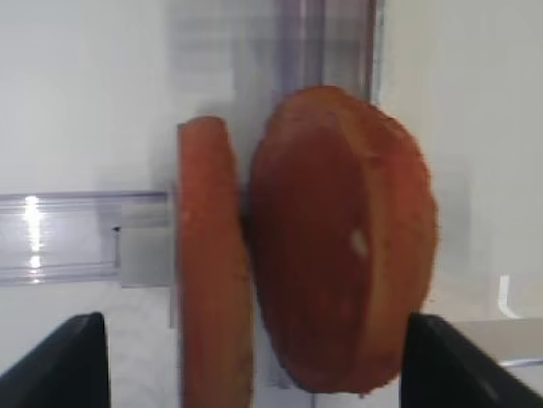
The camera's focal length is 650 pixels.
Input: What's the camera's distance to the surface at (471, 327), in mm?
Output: 281 millimetres
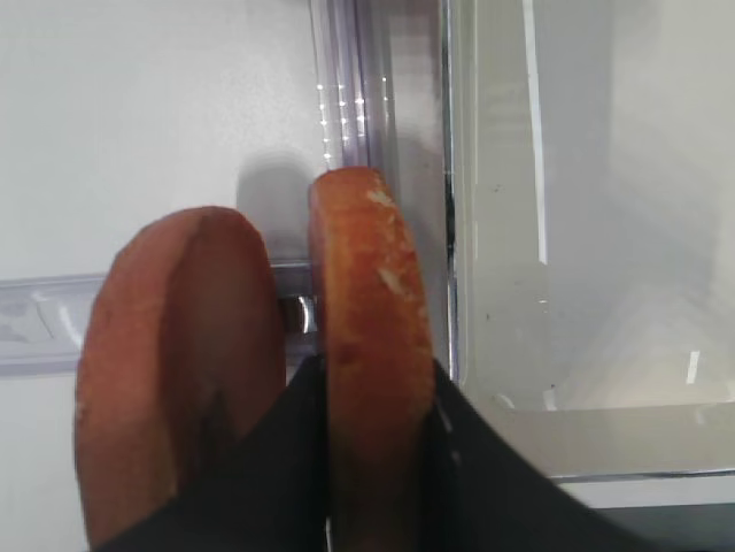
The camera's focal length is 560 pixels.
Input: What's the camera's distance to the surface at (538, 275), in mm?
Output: 183 millimetres
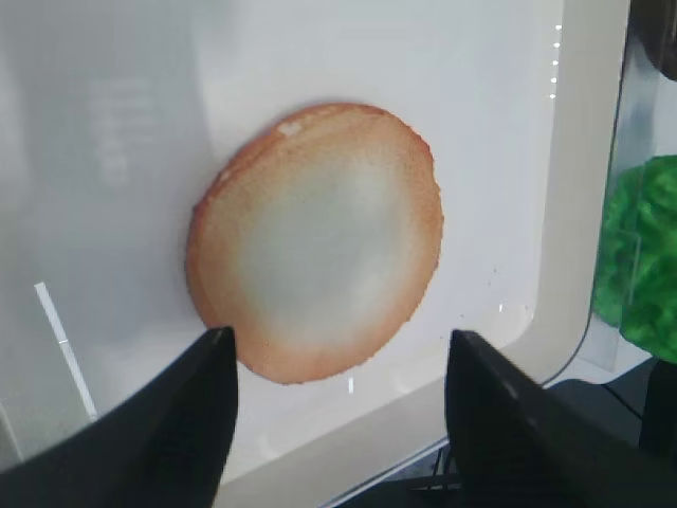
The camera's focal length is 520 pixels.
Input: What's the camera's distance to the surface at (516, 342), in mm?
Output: 267 millimetres
